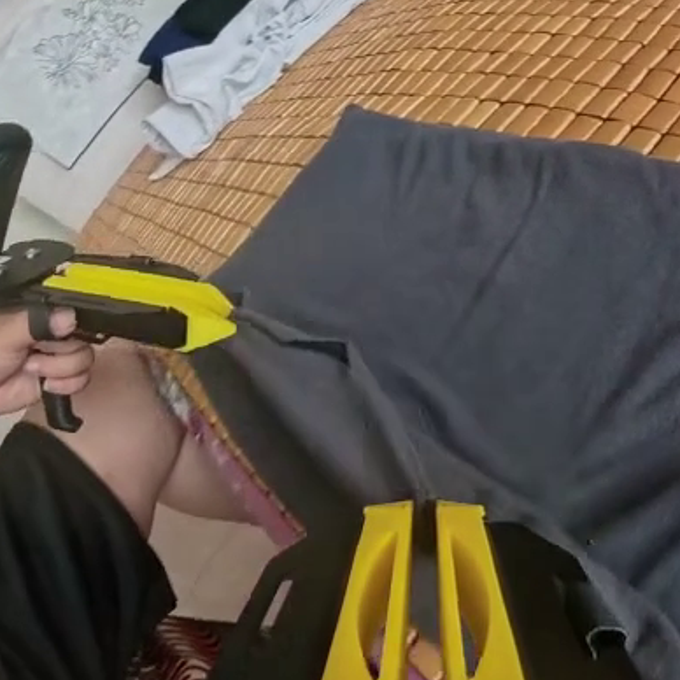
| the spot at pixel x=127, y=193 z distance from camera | 99 cm. |
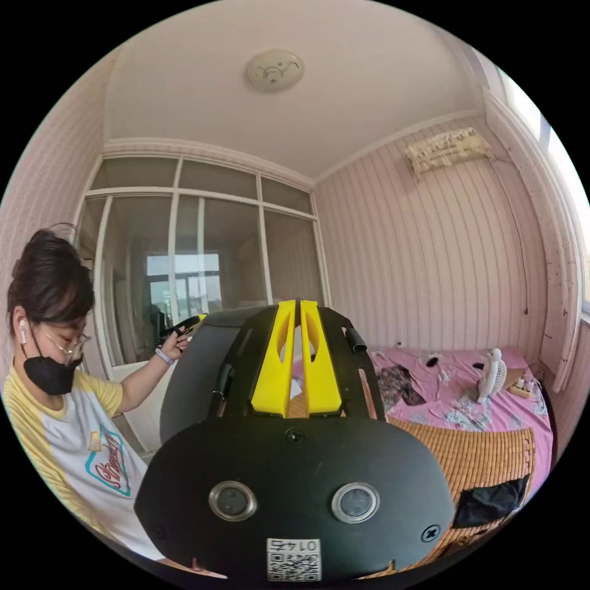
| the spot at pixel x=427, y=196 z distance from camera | 127 cm. |
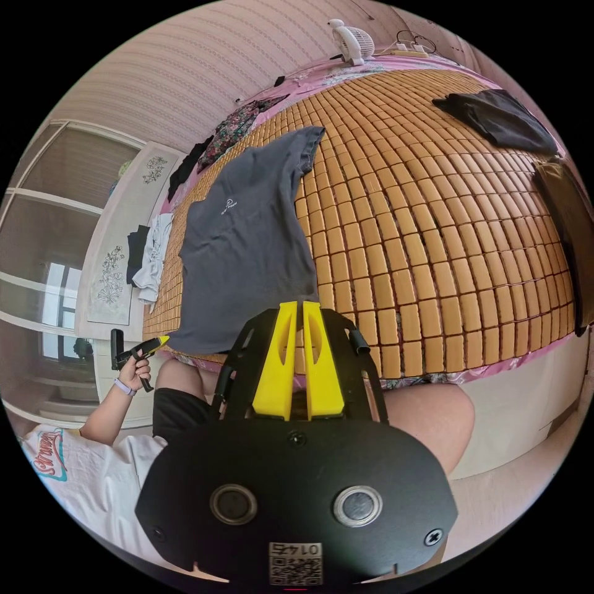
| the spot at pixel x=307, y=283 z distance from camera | 23 cm. |
